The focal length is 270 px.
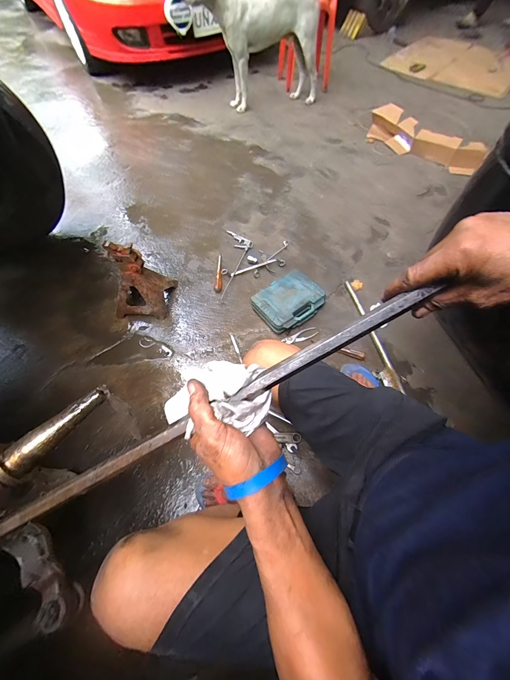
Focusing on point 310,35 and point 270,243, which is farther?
point 310,35

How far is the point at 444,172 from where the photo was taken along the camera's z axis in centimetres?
134.4

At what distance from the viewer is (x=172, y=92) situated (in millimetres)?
1780

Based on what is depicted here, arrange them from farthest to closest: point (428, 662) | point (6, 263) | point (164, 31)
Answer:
point (164, 31)
point (6, 263)
point (428, 662)

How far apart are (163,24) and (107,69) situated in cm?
55.0

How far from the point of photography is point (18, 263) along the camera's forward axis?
114.1cm

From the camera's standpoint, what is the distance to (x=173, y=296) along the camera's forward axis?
1048mm

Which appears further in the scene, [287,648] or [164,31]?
[164,31]

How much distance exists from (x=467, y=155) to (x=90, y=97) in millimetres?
2429

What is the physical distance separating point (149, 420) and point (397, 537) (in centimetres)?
70.4

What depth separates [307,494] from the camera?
0.731 metres

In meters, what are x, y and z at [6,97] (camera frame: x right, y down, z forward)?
(-0.746, -0.730, 0.812)

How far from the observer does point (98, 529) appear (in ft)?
2.290

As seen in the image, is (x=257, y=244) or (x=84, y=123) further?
(x=84, y=123)

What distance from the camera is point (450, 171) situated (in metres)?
1.345

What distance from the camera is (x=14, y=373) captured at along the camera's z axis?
2.970ft

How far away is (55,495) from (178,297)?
828mm

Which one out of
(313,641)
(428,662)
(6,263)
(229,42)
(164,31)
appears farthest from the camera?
(164,31)

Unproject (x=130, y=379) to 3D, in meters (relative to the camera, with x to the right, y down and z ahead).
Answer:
(-0.410, 0.129, 0.895)

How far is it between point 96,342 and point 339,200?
1.216 m

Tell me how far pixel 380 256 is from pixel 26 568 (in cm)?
129.8

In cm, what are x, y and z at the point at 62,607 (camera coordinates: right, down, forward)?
(-26.5, 36.9, 37.5)

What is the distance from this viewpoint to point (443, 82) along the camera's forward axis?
5.551 feet
